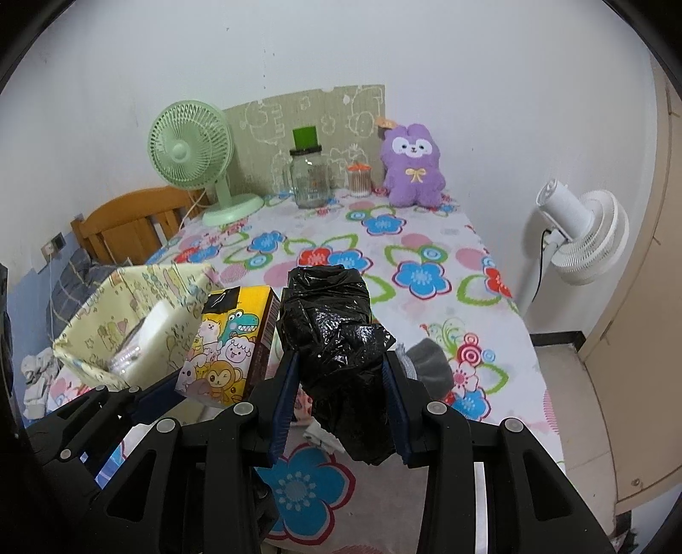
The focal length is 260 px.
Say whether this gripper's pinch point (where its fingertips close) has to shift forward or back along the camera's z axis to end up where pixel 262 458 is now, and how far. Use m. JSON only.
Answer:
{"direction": "back", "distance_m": 0.065}

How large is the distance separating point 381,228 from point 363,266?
0.127 metres

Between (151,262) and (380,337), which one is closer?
(380,337)

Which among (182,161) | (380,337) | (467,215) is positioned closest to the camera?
(380,337)

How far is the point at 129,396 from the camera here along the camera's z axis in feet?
0.327

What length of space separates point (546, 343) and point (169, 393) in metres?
1.419

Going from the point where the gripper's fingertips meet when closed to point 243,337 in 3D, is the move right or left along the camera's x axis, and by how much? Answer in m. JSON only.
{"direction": "left", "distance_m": 0.053}

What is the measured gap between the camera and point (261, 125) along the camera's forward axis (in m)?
0.583

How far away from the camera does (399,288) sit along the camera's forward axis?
33.3 cm

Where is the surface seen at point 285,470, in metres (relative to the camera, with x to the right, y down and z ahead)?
(-0.043, 0.145, 0.175)

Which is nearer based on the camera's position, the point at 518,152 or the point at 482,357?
the point at 482,357

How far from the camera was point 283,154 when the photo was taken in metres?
0.635

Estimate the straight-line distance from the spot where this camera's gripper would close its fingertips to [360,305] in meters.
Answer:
0.032

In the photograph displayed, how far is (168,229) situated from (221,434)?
968 millimetres

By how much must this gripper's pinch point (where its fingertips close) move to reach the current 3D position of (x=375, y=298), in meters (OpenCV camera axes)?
(0.045, -0.028, 0.194)

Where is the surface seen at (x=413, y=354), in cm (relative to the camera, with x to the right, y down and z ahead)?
(6.4, 5.4, 21.4)

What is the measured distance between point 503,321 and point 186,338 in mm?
337

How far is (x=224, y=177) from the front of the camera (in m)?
0.573

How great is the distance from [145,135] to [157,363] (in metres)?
0.870

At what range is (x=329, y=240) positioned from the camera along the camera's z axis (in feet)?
1.481

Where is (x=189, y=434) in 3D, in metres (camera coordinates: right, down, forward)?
(-0.049, 0.046, 0.066)

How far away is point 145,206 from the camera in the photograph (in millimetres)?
726

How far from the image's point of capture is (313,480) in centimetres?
16.7

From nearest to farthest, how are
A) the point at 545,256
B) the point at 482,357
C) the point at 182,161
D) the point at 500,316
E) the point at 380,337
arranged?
the point at 380,337, the point at 482,357, the point at 500,316, the point at 182,161, the point at 545,256

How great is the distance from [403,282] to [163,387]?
29.8cm

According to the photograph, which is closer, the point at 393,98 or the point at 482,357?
the point at 482,357

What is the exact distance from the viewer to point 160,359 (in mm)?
167
